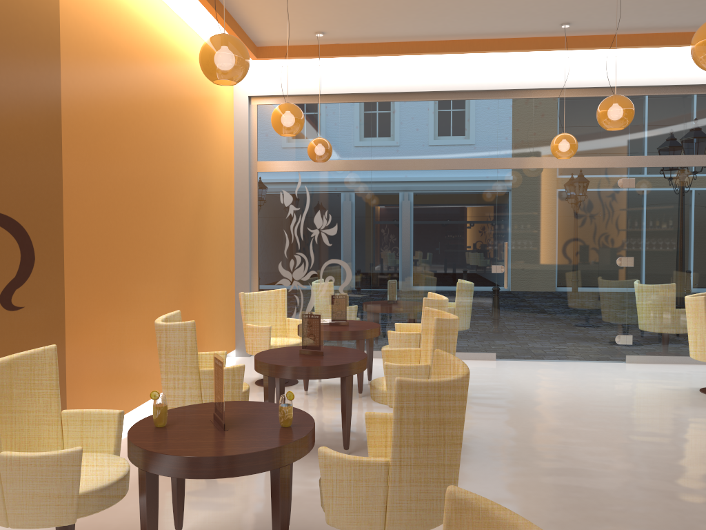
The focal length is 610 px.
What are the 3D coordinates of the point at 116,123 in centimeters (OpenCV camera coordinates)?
(-193, -115, 500)

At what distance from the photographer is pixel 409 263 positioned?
810 centimetres

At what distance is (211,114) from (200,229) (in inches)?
56.4

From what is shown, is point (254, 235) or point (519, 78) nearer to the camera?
point (519, 78)

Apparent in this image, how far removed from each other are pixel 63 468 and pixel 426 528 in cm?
154

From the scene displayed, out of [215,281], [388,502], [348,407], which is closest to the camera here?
[388,502]

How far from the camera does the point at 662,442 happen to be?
4752mm

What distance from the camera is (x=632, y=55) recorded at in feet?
25.0

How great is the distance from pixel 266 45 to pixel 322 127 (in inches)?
48.7

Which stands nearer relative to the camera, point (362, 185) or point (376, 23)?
point (376, 23)

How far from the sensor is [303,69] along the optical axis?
26.4ft

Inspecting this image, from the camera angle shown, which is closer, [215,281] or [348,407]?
[348,407]

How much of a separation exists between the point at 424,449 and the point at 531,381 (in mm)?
4712

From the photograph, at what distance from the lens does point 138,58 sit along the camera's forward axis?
539 cm

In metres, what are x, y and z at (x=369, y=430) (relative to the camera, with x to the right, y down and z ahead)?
(0.08, 0.84, 3.12)

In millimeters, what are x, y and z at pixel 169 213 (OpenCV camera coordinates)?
(-1822, -509, 6064)

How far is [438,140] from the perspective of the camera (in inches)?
315

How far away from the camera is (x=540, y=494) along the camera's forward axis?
3.77m

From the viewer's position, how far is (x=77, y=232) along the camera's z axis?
4425 millimetres

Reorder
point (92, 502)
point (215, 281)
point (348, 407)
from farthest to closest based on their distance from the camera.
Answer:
point (215, 281)
point (348, 407)
point (92, 502)

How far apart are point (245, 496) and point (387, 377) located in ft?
4.23

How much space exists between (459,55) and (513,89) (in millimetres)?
827

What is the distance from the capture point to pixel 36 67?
394 centimetres
